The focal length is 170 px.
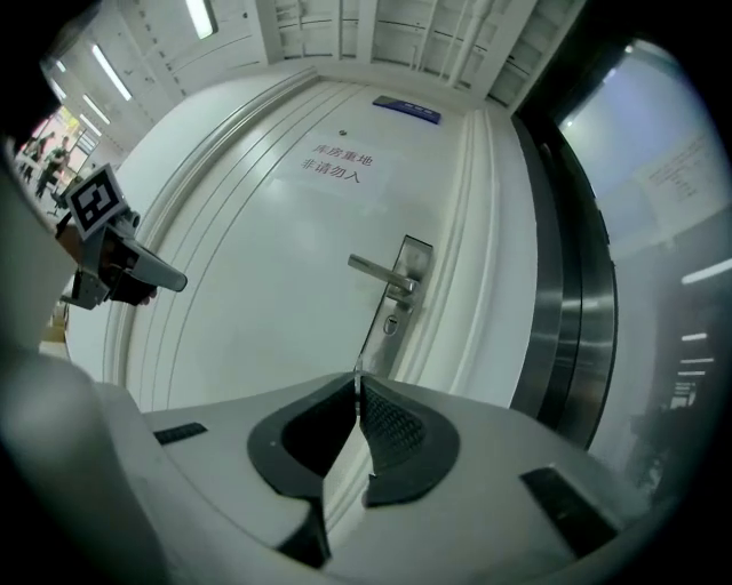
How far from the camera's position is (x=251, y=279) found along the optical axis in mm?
354

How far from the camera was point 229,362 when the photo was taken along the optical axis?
12.36 inches

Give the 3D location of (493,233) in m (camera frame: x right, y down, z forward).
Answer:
(0.311, -0.138, 0.349)

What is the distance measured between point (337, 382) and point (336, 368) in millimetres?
264

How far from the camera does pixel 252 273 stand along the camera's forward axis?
35.7cm

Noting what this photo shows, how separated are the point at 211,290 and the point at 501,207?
809 mm

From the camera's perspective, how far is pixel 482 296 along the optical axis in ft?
1.037

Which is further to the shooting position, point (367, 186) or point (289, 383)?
point (367, 186)

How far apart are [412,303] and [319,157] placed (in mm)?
493

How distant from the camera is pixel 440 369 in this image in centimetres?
29.4

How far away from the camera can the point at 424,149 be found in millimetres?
466

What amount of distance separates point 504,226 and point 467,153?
0.297 m

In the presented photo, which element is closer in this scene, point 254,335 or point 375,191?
point 254,335

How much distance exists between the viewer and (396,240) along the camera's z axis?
39.3 cm

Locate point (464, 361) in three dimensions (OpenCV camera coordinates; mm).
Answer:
(192, 136, 290)

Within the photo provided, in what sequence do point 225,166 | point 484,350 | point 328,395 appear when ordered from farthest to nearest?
1. point 225,166
2. point 484,350
3. point 328,395

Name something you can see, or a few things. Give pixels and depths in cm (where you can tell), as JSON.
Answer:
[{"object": "lock", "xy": [391, 325], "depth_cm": 34.6}, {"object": "key", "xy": [358, 368]}]

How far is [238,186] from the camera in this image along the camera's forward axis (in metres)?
0.399
